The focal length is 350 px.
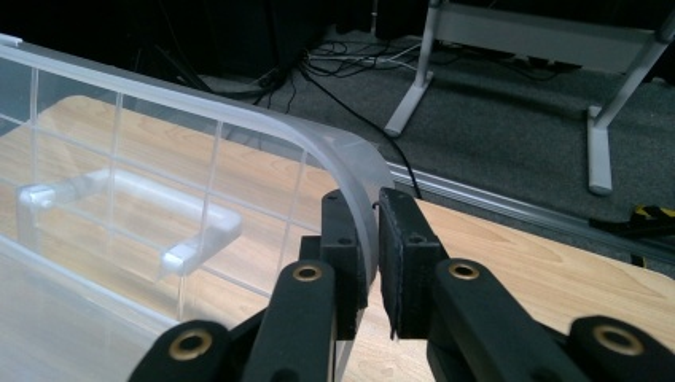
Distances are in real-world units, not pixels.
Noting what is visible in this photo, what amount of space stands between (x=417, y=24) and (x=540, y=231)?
1318mm

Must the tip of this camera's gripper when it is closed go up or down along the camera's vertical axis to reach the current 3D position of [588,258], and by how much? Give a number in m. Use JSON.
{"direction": "down", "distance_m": 0.057}

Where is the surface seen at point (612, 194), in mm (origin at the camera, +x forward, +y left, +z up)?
(1214, -978, -10)

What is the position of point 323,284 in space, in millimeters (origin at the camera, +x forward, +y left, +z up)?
(68, 2, -18)

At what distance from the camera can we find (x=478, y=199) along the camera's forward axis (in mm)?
1207

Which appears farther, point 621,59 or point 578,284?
point 621,59

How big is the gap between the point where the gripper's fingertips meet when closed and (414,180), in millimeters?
1186

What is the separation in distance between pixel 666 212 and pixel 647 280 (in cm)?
110.8

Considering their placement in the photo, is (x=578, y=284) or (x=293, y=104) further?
(x=293, y=104)

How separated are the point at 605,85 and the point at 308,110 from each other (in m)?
1.419

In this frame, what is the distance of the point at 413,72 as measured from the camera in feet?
5.630

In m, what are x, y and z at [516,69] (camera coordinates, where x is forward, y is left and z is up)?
(1.724, -0.906, 0.618)

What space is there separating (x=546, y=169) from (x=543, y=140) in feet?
0.542

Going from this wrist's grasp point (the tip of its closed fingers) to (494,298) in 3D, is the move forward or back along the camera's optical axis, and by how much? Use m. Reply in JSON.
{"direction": "back", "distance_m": 0.049}

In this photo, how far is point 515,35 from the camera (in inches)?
52.27

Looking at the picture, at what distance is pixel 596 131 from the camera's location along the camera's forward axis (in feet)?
4.513

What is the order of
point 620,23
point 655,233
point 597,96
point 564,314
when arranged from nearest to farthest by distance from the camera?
point 564,314 → point 655,233 → point 620,23 → point 597,96

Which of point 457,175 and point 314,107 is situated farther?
point 314,107

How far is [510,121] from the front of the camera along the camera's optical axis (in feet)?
4.824

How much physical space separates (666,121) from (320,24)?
165.3 cm

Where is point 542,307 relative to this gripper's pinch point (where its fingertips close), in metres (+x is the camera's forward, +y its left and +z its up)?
(0.195, -0.175, -0.096)

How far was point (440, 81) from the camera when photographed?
1.661 m

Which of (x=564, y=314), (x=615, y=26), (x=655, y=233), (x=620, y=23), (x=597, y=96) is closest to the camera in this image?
(x=564, y=314)

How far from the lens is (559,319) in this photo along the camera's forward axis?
30.1 cm

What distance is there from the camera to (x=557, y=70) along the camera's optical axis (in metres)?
1.689

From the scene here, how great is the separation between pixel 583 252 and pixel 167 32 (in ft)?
4.951

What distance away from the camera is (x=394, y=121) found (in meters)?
1.434
